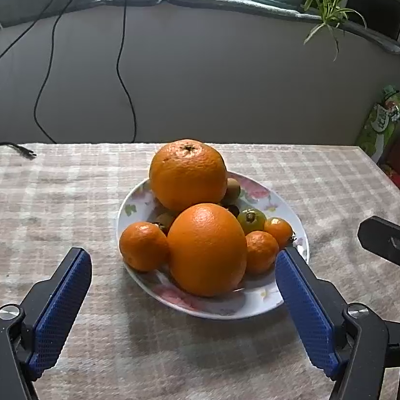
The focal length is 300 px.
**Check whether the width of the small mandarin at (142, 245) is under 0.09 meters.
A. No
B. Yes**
B

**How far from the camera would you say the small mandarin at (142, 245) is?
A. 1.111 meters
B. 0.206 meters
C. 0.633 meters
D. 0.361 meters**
B

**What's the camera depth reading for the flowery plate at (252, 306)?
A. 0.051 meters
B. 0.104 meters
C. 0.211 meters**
C

